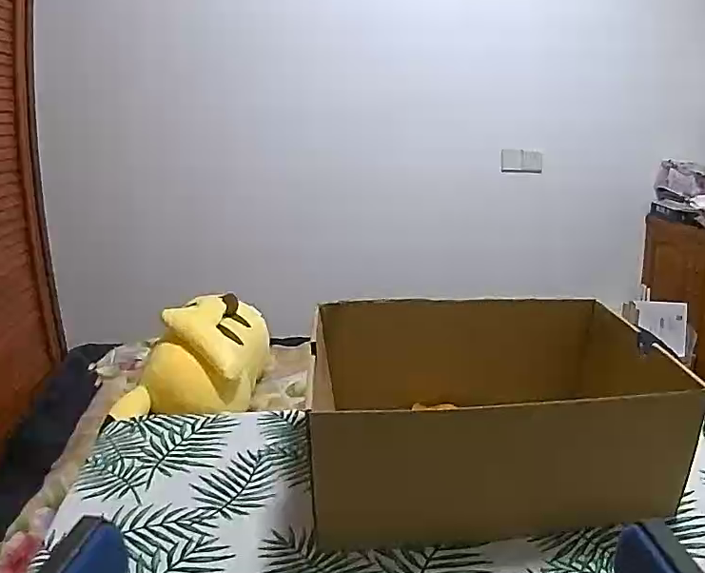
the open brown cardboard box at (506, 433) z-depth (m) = 0.38
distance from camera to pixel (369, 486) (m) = 0.39
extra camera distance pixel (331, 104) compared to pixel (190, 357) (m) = 1.03
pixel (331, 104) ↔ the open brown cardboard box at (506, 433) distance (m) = 1.90
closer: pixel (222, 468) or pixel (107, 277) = pixel (222, 468)
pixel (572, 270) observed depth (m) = 2.35
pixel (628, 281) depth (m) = 2.37
